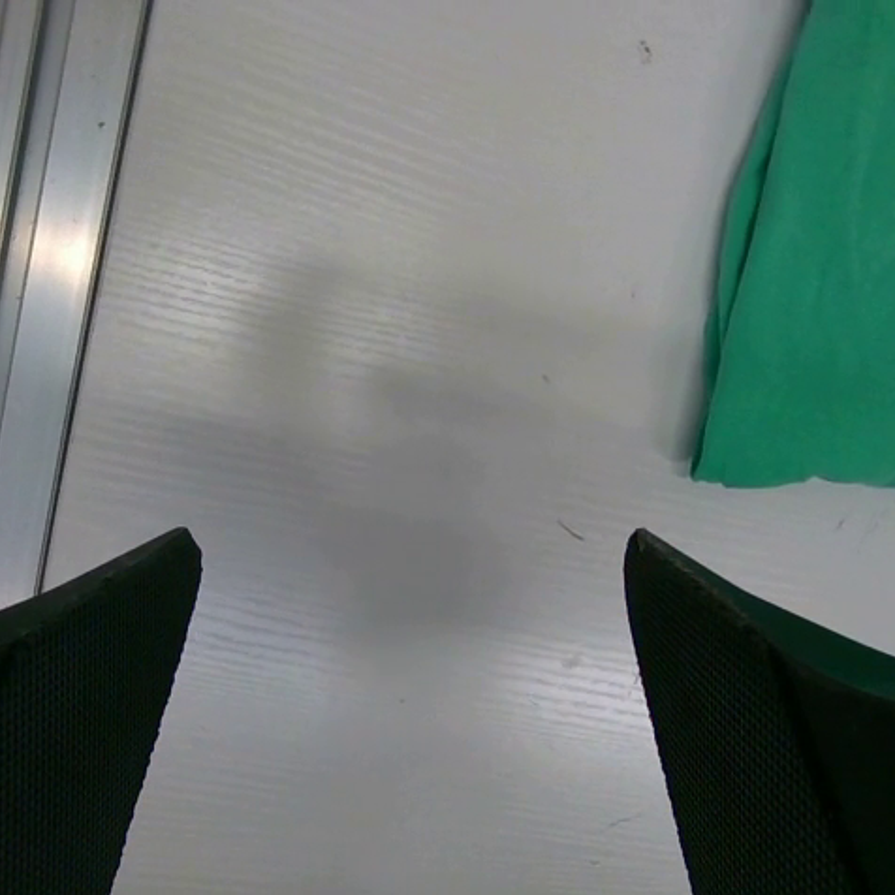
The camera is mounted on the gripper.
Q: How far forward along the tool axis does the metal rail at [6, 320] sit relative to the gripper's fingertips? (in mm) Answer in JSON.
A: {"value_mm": 93}
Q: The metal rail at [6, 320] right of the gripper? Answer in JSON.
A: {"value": false}
